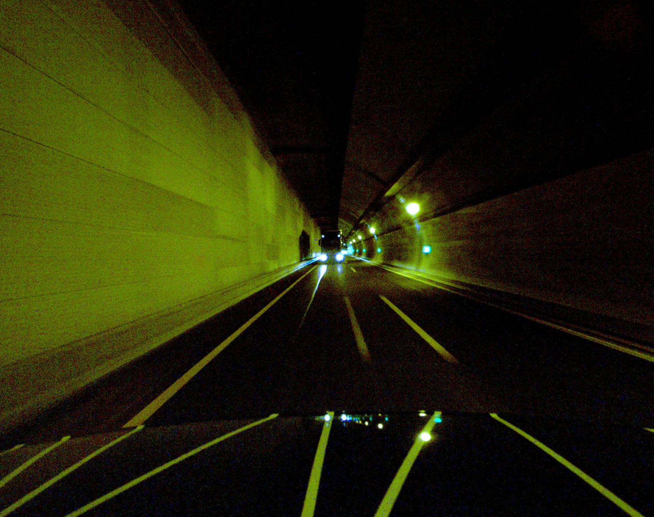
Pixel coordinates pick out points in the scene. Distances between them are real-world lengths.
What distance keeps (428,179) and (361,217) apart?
80.9ft

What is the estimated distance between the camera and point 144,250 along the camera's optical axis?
6.52 m

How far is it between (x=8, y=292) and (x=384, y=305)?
7.62m

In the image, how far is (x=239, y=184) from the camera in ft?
44.2

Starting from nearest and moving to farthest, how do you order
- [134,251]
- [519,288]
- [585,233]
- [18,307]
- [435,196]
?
1. [18,307]
2. [134,251]
3. [585,233]
4. [519,288]
5. [435,196]

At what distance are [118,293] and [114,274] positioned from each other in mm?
360

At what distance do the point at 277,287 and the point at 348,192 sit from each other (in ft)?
55.2

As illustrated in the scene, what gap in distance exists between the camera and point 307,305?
9.66 meters

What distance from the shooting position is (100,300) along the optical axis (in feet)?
17.3

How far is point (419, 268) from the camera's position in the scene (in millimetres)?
19661

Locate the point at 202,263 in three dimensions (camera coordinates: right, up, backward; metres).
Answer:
(-3.63, -0.14, -9.41)

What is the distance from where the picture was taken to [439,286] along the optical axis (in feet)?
43.0

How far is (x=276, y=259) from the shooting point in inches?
826

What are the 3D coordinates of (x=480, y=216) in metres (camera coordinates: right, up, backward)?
(5.67, 1.56, -11.50)

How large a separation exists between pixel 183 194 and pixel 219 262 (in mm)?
3002

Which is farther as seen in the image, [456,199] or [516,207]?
[456,199]

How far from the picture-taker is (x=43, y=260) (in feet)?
14.1

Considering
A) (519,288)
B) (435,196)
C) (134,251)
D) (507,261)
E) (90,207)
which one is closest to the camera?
(90,207)

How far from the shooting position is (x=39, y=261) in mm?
4220

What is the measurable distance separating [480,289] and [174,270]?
31.8 ft

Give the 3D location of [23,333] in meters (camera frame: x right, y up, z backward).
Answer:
(-3.73, -0.93, -3.99)

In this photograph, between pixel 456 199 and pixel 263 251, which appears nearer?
pixel 456 199

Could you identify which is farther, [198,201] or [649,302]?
[198,201]
